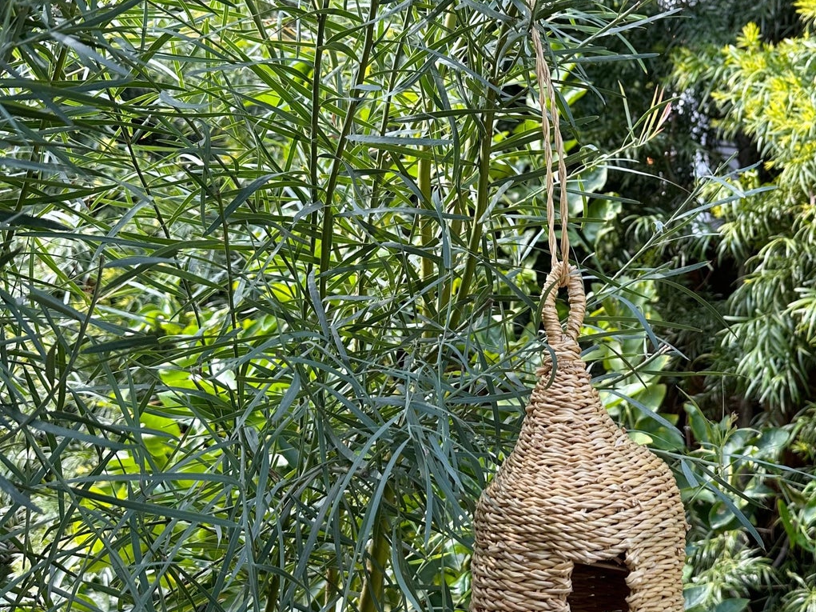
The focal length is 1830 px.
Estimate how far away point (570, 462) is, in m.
0.863
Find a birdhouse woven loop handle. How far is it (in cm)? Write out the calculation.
Pixel: (552, 306)
Endpoints: (559, 349), (565, 266)
Size in the image = √((565 - 559)² + (349 - 266)²) = 83 px
Physical size ≈ 4.0 cm
Depth = focal length · physical size / size in the image = 1830 · 4.0 / 83 = 88.2 cm
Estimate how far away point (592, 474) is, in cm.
86.4
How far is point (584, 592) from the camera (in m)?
1.012
